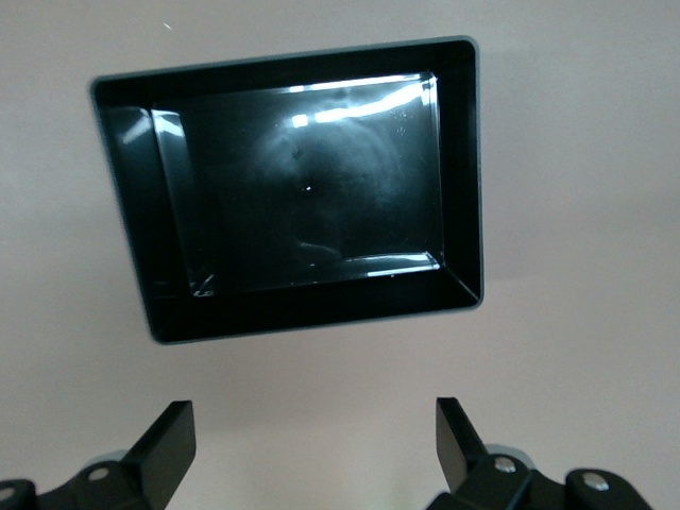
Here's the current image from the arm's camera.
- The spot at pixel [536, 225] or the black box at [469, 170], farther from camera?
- The spot at pixel [536, 225] sits farther back.
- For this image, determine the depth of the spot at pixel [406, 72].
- Estimated at 0.427 metres.
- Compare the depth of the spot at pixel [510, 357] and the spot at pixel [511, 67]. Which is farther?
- The spot at pixel [510, 357], it's more distant.
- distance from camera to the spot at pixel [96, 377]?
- 0.515 metres.
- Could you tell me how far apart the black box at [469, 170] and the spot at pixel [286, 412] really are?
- Around 0.374 metres.
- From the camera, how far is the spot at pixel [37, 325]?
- Estimated at 0.494 metres.
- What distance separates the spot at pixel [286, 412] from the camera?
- Depth: 0.534 metres.
